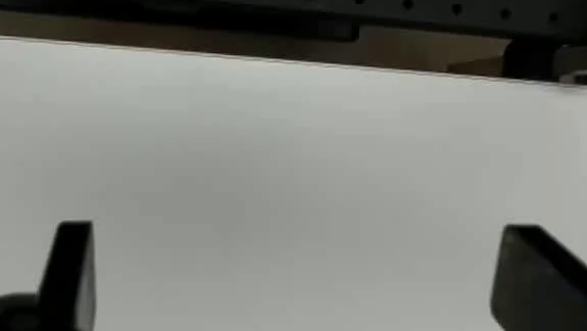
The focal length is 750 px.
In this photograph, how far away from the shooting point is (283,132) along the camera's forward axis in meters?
0.506

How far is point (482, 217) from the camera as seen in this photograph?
538mm

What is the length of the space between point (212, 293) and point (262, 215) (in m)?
0.064

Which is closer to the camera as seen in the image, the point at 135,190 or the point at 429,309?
the point at 135,190

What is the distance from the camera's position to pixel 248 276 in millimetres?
512

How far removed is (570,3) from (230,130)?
0.227 m

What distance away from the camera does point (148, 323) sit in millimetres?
502

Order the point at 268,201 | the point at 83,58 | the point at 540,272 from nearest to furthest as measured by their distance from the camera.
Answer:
the point at 540,272
the point at 83,58
the point at 268,201

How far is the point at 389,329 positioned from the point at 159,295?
0.523 ft

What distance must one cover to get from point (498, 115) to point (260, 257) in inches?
7.27

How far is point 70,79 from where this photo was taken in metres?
0.475

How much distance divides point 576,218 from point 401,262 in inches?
4.78

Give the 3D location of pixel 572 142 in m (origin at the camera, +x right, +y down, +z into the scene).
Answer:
(0.183, -0.015, 0.544)

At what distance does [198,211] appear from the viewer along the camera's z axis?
501 mm

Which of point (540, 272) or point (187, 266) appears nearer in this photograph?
point (540, 272)

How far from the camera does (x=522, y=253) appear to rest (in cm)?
16.0

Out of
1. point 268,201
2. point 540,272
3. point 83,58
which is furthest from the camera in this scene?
point 268,201

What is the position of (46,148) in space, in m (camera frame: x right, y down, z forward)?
(-0.163, -0.011, 0.477)

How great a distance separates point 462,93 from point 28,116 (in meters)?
0.289

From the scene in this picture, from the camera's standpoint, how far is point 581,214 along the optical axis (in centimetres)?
55.0

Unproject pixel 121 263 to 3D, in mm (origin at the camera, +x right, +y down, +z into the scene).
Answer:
(-115, 66, 495)

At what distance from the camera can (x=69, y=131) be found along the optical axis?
1.570 feet
